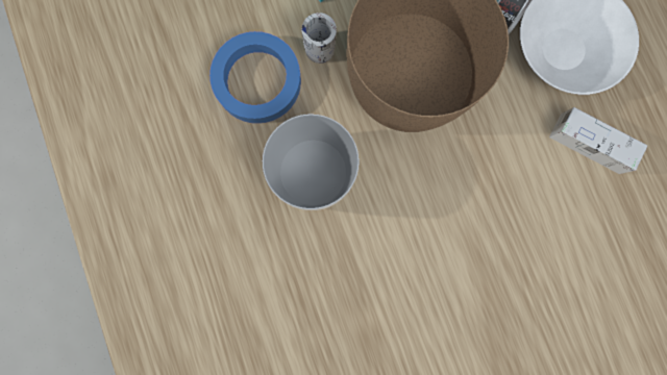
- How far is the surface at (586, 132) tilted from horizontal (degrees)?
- 0 degrees.
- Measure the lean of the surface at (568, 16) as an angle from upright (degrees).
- 50 degrees.
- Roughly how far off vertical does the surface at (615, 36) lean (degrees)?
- 49 degrees.
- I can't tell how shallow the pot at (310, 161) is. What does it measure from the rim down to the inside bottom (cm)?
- 8.2 cm.
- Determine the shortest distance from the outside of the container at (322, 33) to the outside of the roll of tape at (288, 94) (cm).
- 1.5 cm.
